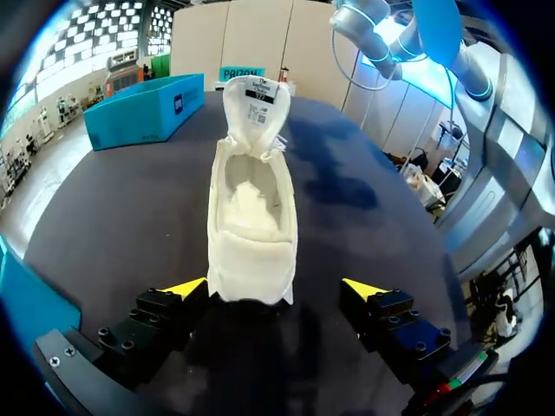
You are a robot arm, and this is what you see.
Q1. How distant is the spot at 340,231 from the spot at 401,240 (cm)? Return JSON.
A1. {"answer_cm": 12.9}

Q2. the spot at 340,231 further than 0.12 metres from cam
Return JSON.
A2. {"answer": true}

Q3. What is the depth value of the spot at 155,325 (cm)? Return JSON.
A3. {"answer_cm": 4.9}

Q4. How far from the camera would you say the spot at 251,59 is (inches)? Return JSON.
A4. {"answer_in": 61.7}

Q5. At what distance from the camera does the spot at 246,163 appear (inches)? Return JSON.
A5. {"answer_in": 9.7}

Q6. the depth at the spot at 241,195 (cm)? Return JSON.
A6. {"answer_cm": 25.3}

